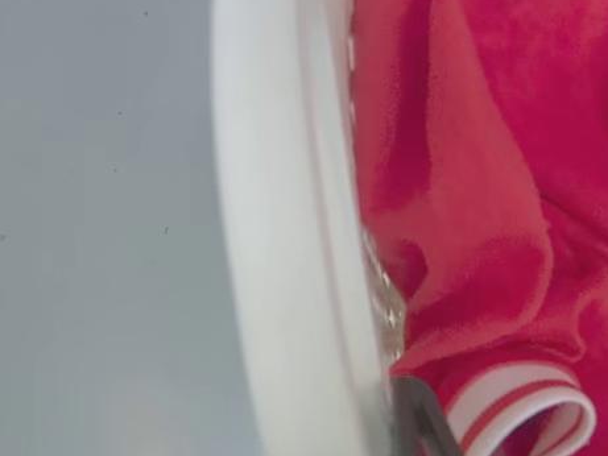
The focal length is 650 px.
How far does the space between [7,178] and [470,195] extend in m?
0.186

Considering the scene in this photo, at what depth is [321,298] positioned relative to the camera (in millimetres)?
64

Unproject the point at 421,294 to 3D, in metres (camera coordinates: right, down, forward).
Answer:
(0.022, 0.013, 0.121)

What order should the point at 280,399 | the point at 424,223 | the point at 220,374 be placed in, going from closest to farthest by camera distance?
1. the point at 280,399
2. the point at 424,223
3. the point at 220,374

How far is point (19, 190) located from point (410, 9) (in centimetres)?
17.2

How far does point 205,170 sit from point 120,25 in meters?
0.061

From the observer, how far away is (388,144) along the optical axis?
0.120m

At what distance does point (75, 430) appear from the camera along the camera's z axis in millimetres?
228

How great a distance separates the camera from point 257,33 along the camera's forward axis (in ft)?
0.228

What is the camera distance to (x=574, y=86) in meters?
0.129

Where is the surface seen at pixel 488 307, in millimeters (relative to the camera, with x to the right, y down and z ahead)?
(35, 15, 119)

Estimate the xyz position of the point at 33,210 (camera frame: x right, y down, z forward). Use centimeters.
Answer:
(-9.5, -0.5, 24.1)

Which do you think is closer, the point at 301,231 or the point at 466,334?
the point at 301,231

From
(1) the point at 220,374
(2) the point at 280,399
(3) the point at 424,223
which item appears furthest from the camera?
(1) the point at 220,374

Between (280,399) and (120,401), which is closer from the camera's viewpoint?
(280,399)

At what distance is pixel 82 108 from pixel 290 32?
0.626ft

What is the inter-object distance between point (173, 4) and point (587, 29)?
159 mm

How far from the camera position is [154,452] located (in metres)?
0.224

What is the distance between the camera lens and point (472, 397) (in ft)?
0.387

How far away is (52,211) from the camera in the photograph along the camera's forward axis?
0.787ft

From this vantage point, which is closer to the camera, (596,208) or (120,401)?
(596,208)

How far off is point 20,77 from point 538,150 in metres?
0.192

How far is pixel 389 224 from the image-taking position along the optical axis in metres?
0.118
